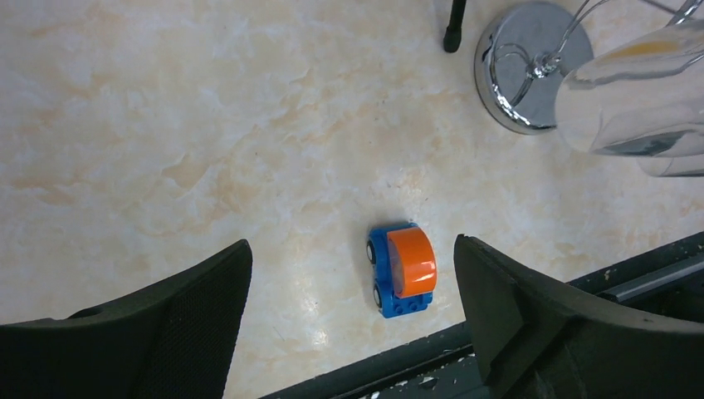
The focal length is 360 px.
[request] In three-dimensional space, how far apart are point x=335, y=48 and point x=36, y=278?
[A] 66.2 cm
[B] 35.5 cm
[C] 19.0 cm
[reply] [B] 35.5 cm
[request] Determine whether point x=622, y=316 is positioned farther from the camera than point x=202, y=71.
[A] No
[B] Yes
[reply] [A] No
[request] What distance separates point x=318, y=120 from the camera?
[A] 36.9 cm
[B] 66.3 cm
[C] 11.4 cm
[D] 20.5 cm
[reply] [A] 36.9 cm
[request] how much further is point x=36, y=278 than point x=154, y=338 from the cam
[A] 44.8 cm
[B] 24.7 cm
[C] 81.3 cm
[D] 147.5 cm
[reply] [B] 24.7 cm
[request] Quick one: depth of point x=335, y=48?
[A] 59.0 cm
[B] 36.8 cm
[reply] [B] 36.8 cm
[request] How far is point x=388, y=232 from where the picture was taken?
[A] 34.9 cm
[B] 161.9 cm
[C] 16.2 cm
[D] 75.2 cm
[reply] [A] 34.9 cm
[request] If you measured straight from point x=622, y=316 to point x=154, y=338 with a ruler, what would you get?
[A] 9.3 cm
[B] 5.4 cm
[reply] [A] 9.3 cm
